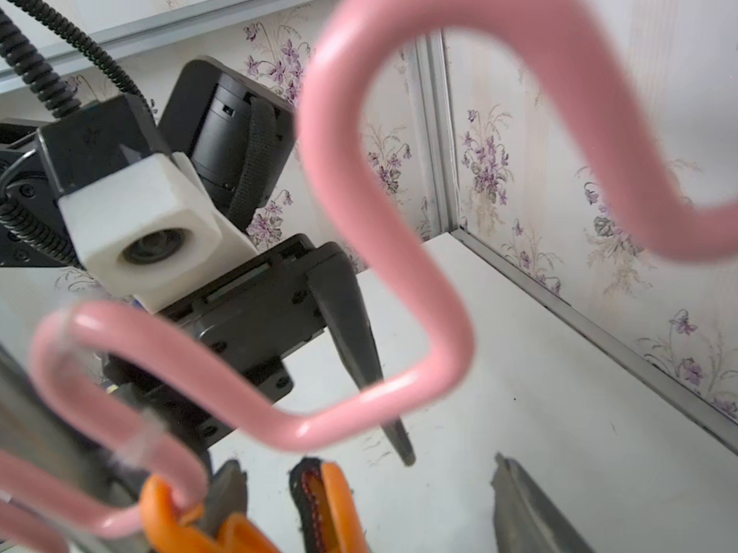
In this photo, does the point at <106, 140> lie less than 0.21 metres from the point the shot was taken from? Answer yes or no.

yes

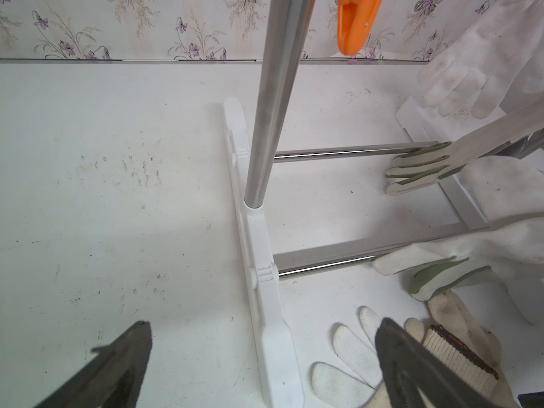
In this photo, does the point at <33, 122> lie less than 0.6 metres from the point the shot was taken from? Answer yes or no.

yes

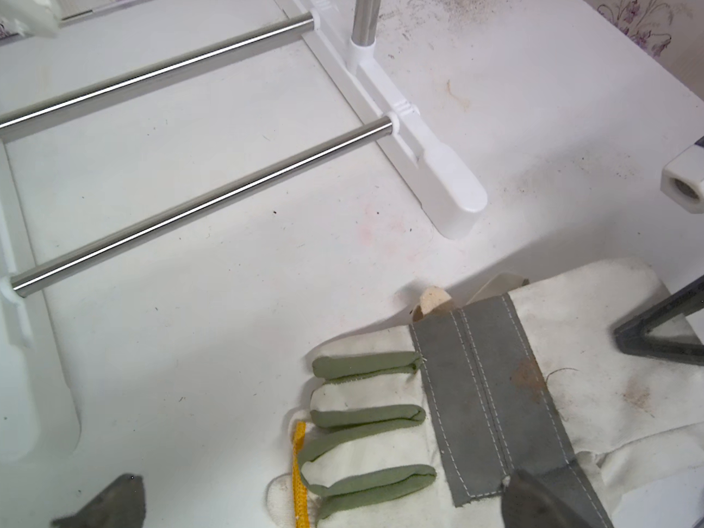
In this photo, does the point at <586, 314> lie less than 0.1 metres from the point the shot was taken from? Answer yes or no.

no

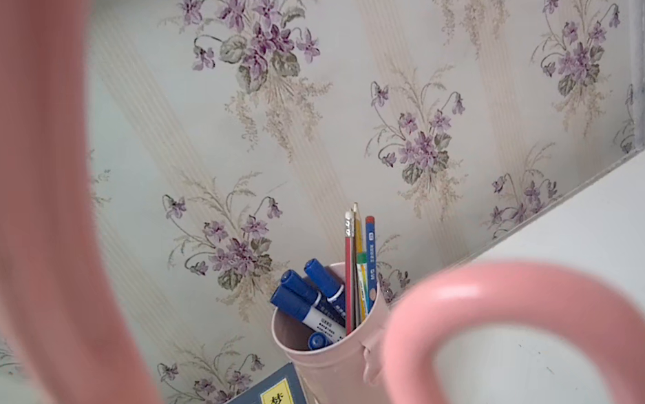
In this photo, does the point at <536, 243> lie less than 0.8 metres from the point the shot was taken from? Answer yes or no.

yes

